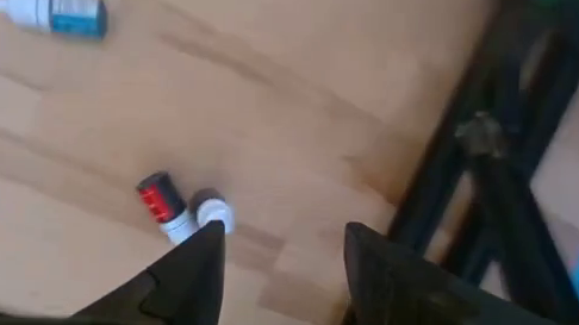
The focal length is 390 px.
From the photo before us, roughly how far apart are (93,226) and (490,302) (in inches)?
7.94

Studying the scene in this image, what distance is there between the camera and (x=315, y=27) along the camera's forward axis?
230mm

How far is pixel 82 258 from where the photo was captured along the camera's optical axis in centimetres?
20.7

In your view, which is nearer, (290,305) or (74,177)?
(74,177)

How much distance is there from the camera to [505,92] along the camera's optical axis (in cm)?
25.5

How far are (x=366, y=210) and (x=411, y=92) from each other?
0.269ft

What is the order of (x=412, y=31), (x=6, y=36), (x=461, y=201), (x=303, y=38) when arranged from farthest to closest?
(x=461, y=201), (x=412, y=31), (x=303, y=38), (x=6, y=36)

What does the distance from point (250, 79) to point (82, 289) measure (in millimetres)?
155

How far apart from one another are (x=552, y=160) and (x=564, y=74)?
6.8cm

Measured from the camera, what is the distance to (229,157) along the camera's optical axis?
22.6 centimetres

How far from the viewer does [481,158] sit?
0.227 meters

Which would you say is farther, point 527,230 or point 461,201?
point 461,201

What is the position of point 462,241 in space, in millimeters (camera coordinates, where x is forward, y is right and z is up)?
(279, 120, -55)

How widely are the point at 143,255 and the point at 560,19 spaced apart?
29.3 cm

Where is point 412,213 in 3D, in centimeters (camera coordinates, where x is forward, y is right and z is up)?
(25.8, 7.9, -3.3)

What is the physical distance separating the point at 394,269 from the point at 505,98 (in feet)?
0.733

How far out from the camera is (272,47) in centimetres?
22.3

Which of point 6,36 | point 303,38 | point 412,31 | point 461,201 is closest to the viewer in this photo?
point 6,36

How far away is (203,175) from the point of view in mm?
222

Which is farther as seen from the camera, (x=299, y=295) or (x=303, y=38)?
(x=299, y=295)

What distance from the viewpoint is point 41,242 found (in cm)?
19.8

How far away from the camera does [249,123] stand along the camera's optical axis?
226 millimetres

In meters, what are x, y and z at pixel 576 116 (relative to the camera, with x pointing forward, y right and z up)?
(0.303, 0.209, 0.034)
